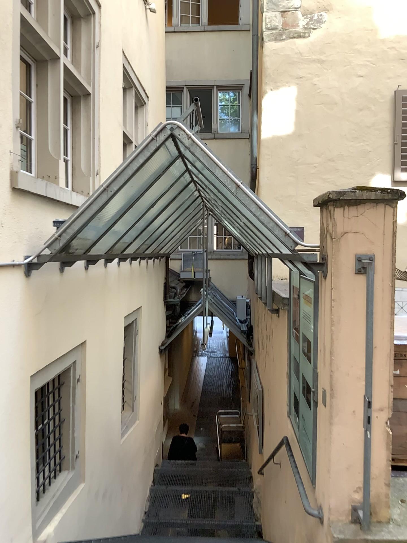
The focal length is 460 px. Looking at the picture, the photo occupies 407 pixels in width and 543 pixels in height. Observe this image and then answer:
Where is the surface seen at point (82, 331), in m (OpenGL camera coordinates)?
(-1.08, -0.54, -4.06)

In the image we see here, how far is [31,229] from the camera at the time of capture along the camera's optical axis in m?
2.96

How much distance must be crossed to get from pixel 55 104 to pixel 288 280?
2565mm

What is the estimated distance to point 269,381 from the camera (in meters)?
4.96

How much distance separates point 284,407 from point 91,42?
162 inches

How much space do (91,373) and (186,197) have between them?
197 centimetres

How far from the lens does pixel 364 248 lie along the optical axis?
2406 mm

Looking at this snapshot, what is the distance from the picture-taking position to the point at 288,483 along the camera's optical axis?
3977 mm

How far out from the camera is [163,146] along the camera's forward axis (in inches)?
119

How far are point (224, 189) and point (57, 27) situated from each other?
6.86 ft

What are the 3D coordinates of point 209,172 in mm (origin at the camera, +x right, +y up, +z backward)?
(35, 630, -2930)

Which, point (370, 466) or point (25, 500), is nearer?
point (370, 466)

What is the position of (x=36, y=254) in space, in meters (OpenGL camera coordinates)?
(-1.06, 0.10, -2.88)

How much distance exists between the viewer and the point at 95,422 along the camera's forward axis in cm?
472

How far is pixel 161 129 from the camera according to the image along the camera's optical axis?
9.19ft

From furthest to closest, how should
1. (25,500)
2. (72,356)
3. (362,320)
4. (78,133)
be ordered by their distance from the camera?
(78,133) → (72,356) → (25,500) → (362,320)

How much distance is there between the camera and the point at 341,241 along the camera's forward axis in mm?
2412

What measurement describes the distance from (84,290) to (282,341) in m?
1.96

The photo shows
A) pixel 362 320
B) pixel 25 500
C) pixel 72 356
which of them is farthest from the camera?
pixel 72 356

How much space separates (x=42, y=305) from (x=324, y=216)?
6.48 ft

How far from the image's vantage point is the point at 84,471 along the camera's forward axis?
14.1ft

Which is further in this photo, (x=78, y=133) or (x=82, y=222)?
(x=78, y=133)
